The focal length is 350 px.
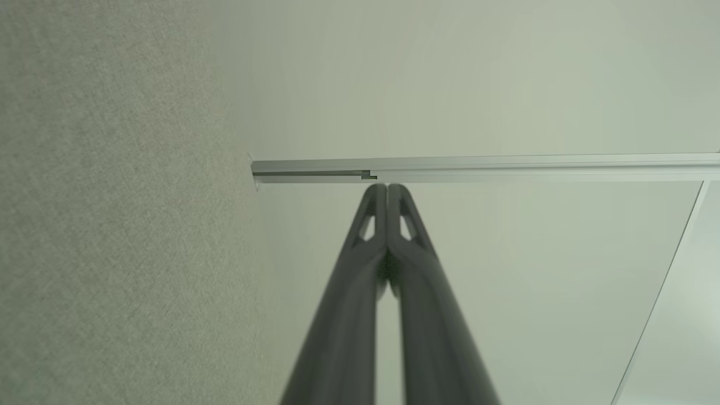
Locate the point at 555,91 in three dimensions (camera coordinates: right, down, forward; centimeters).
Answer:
(33.8, -19.1, 57.1)

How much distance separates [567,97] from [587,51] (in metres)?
0.080

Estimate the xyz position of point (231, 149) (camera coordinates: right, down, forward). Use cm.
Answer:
(-13.1, -5.4, 37.2)

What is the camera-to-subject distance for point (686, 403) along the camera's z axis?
914 millimetres

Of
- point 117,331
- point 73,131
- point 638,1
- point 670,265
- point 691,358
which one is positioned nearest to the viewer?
point 73,131

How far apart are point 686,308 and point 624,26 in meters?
0.695

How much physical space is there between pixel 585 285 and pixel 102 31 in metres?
0.913

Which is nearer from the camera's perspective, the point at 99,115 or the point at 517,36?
the point at 99,115

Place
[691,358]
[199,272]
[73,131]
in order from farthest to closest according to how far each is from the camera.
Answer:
1. [691,358]
2. [199,272]
3. [73,131]

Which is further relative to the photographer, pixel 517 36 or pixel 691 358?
pixel 691 358

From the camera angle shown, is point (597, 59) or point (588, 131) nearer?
point (597, 59)

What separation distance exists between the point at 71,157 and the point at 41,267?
54 millimetres

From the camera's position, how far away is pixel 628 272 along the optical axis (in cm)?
74.8

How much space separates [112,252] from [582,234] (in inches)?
31.02

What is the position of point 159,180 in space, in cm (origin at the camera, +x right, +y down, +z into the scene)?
(-13.7, -1.5, 25.4)

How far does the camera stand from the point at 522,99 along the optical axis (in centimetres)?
58.3

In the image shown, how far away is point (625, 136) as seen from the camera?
598mm

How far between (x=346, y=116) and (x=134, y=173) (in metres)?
0.438

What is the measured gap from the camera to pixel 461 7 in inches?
20.70

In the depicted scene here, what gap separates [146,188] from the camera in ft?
0.793

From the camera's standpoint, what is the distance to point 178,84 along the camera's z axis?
0.278 m

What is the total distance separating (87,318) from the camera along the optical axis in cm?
19.9

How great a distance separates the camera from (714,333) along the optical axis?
791mm
